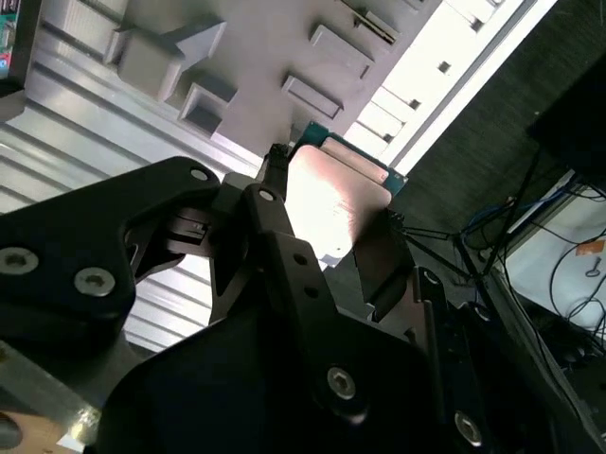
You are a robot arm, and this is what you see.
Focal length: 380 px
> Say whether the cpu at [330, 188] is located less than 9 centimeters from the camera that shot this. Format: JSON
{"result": false}
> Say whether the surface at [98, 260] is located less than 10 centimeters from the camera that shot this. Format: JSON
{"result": true}
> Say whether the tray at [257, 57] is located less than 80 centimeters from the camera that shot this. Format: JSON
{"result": true}
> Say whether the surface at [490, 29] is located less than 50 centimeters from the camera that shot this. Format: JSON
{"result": true}
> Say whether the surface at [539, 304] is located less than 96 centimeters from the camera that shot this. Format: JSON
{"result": false}
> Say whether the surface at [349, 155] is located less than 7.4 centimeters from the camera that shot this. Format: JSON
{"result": false}
